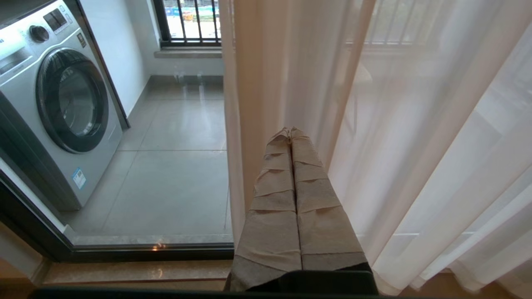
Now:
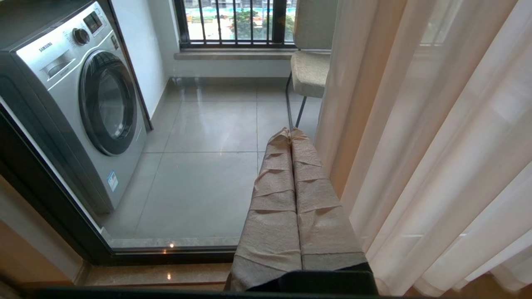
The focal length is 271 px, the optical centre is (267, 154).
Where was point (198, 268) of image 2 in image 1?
[159, 266]
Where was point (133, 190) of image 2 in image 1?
[104, 188]
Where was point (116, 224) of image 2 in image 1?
[84, 221]
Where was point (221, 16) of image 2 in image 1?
[201, 15]
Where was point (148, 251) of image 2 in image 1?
[110, 249]
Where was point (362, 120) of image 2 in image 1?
[256, 117]
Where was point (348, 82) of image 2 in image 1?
[234, 78]
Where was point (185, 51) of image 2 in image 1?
[165, 49]
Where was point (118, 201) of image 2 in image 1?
[87, 199]
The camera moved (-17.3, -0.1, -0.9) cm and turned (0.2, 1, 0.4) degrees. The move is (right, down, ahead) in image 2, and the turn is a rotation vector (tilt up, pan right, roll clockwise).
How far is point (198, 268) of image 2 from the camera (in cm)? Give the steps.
In image 1: (159, 266)
Lens distortion: small
Corrected for the turn = (159, 266) rotated by (-0.2, -1, -0.4) degrees = (154, 269)
Disparity in x = 154 - 198 = -44 px
Pixels from centre = 154 - 267 = -113 px
Depth = (focal length × move right - pixels from centre × move ahead) / disparity = (271 × (-17.3) - (-113) × (-0.9)) / (-44) = (-4688.3 - 101.7) / (-44) = -4790 / (-44) = 108.9 cm
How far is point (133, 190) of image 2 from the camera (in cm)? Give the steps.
In image 1: (104, 188)
Lens distortion: small
Corrected for the turn = (104, 188) rotated by (-0.2, -1, -0.4) degrees = (98, 190)
Disparity in x = 98 - 133 = -35 px
Pixels from centre = 98 - 267 = -169 px
Depth = (focal length × move right - pixels from centre × move ahead) / disparity = (271 × (-17.3) - (-169) × (-0.9)) / (-35) = (-4688.3 - 152.1) / (-35) = -4840.4 / (-35) = 138.3 cm
